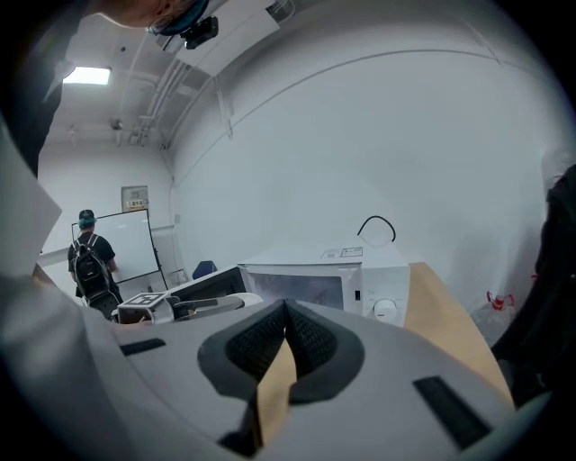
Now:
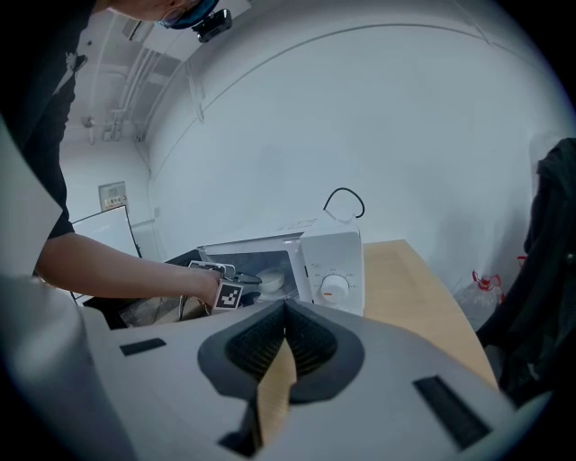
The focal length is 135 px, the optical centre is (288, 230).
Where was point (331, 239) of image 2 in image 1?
[388, 270]
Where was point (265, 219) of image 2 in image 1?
[291, 236]
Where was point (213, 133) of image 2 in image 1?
[242, 149]
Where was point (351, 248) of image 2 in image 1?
[401, 277]
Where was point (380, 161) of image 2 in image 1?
[405, 186]
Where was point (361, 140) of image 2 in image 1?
[388, 165]
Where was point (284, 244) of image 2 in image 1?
[338, 271]
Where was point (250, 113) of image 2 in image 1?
[280, 133]
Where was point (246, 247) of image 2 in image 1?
[296, 270]
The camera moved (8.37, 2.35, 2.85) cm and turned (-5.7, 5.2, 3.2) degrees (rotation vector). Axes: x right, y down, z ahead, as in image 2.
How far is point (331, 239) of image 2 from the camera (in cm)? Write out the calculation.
Match in image 1: (388, 270)
Lens distortion: too large to triangulate
Depth ≈ 16.3 cm
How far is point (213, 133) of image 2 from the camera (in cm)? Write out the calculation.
Match in image 1: (242, 149)
Lens distortion: too large to triangulate
Depth ≈ 84.5 cm
